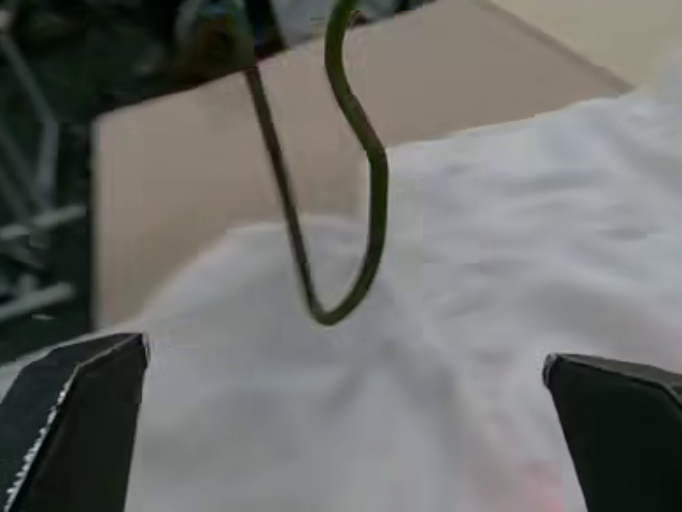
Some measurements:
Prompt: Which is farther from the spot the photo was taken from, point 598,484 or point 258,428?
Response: point 258,428

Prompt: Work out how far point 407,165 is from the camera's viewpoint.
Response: roughly 47.9 cm

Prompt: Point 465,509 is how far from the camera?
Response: roughly 26.1 cm

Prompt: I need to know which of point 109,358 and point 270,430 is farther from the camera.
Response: point 270,430

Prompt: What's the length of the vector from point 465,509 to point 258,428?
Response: roughly 10.5 cm

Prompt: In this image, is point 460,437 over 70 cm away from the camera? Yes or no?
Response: no

